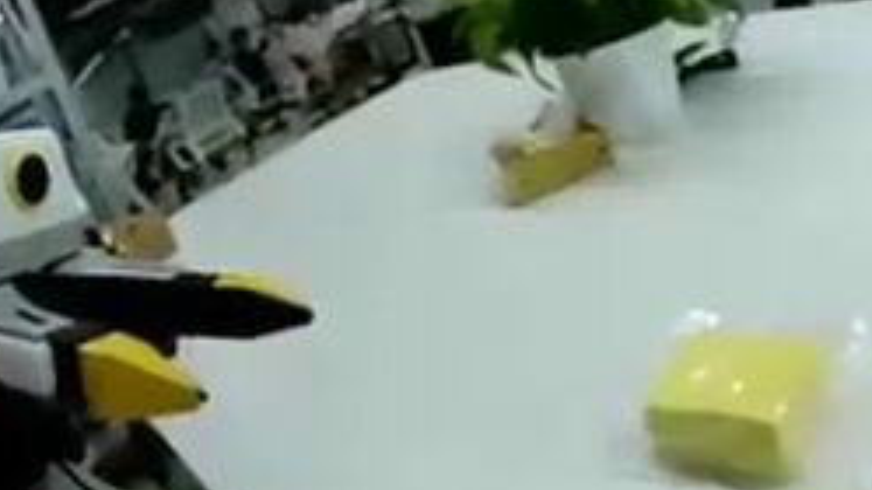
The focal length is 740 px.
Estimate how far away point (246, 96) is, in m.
5.16
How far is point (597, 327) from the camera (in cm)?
55.4
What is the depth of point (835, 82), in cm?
84.7
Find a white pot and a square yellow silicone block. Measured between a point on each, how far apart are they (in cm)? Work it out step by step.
White pot: pixel (625, 92), depth ≈ 85.4 cm
Square yellow silicone block: pixel (733, 407), depth ≈ 36.0 cm
Difference across the image ≈ 24.7 cm
Depth difference = 85.4 - 36.0 = 49.4 cm
Distance = sqrt(difference across the image^2 + depth difference^2) = sqrt(24.7^2 + 49.4^2) = 55.2 cm
